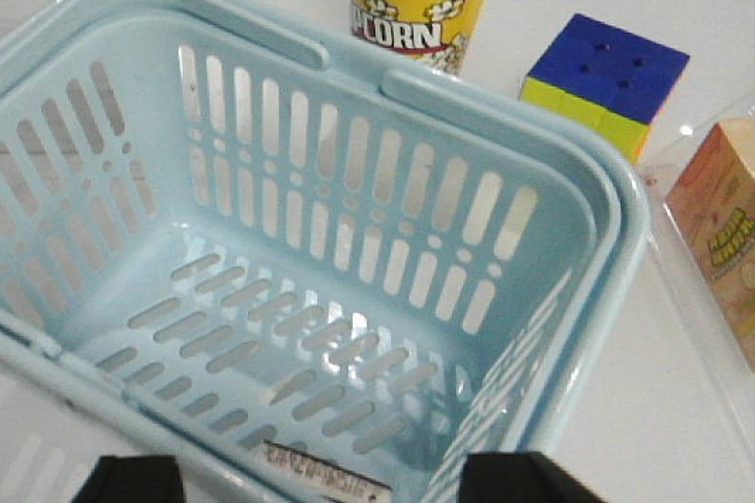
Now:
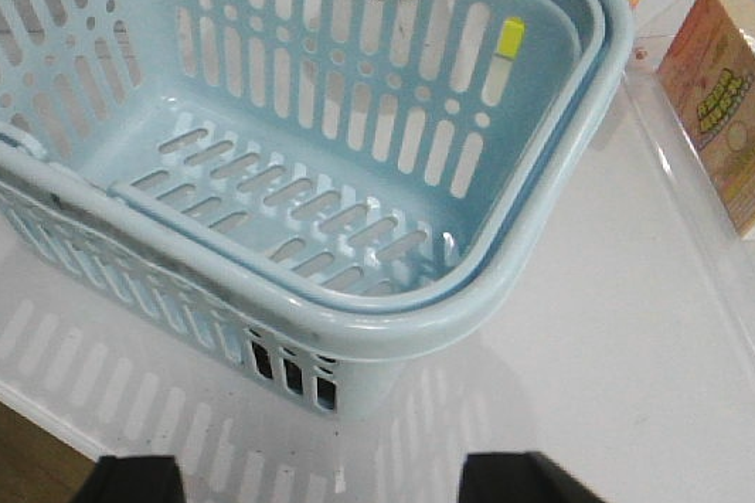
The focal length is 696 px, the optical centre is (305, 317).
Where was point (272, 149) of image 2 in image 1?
[283, 275]
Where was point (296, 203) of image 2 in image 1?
[307, 332]
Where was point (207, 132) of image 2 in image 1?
[219, 257]
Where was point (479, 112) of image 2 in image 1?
[491, 263]
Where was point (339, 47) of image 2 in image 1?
[351, 195]
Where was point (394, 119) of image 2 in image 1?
[406, 260]
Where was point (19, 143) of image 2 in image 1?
[33, 342]
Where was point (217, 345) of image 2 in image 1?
hidden
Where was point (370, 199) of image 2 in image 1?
[381, 328]
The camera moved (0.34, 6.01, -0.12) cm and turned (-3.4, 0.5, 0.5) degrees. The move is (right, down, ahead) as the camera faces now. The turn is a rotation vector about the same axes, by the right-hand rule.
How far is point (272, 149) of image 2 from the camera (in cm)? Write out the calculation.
In image 1: (283, 275)
Lens distortion: small
With the camera's turn undone = (283, 275) rotated by (3.4, -0.5, -0.5) degrees = (276, 234)
Shift in y = 234 - 149 = 85 px
Pixels from centre = 234 - 317 = -83 px
Depth = (focal length * move down - pixels from centre * move ahead) / shift = (696 * 6.01 - (-83) * (-0.12)) / 85 = (4182.96 - 9.96) / 85 = 4173 / 85 = 49.1 cm
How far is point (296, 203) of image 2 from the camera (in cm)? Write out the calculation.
In image 1: (307, 332)
Lens distortion: small
With the camera's turn undone = (307, 332) rotated by (3.4, -0.5, -0.5) degrees = (301, 291)
Shift in y = 291 - 203 = 88 px
Pixels from centre = 291 - 317 = -26 px
Depth = (focal length * move down - pixels from centre * move ahead) / shift = (696 * 6.01 - (-26) * (-0.12)) / 88 = (4182.96 - 3.12) / 88 = 4179.84 / 88 = 47.5 cm
